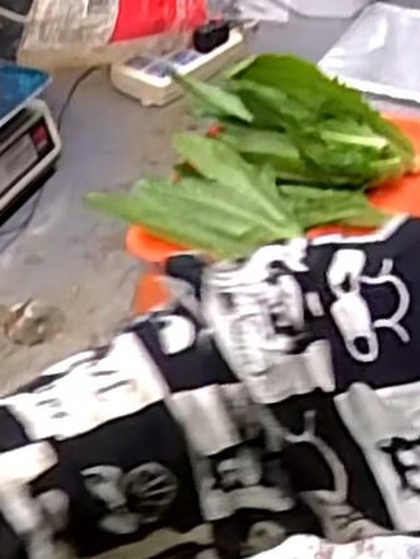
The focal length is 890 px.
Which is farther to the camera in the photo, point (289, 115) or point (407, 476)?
point (289, 115)

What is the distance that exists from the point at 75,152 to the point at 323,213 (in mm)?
404

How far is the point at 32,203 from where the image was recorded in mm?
971

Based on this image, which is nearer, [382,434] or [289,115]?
[382,434]

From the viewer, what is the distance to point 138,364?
0.353 metres

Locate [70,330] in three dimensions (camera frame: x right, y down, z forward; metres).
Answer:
(-0.134, 0.049, 0.849)

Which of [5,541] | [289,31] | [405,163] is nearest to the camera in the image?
[5,541]

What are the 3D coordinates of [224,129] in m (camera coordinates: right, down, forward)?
(0.014, -0.141, 0.842)

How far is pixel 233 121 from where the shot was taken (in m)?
0.854

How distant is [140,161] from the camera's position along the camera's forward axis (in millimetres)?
1057

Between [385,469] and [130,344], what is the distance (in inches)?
4.61

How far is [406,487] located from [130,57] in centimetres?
90.1

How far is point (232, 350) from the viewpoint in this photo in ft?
1.161

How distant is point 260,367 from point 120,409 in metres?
0.057

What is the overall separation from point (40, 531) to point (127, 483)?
0.039 metres

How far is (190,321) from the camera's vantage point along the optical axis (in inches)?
14.34

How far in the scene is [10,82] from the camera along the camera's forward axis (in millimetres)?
992

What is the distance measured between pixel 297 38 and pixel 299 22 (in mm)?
24

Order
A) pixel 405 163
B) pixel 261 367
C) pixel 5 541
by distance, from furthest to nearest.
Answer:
pixel 405 163 > pixel 261 367 > pixel 5 541

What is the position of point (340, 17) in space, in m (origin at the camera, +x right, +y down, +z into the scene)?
(0.192, -0.388, 1.331)

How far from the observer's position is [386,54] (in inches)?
47.33

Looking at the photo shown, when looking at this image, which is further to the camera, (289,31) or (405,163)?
(289,31)

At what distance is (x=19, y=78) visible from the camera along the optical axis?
991 millimetres
